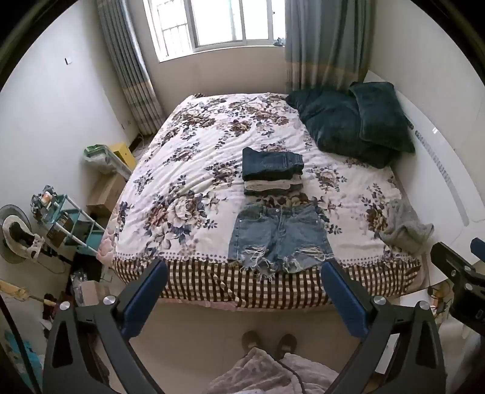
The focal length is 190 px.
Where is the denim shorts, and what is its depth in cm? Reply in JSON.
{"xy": [278, 234], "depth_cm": 82.8}
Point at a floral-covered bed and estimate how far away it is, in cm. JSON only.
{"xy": [194, 169], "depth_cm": 111.9}
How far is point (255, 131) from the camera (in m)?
1.304
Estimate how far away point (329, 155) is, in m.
1.124
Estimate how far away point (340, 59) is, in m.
1.272
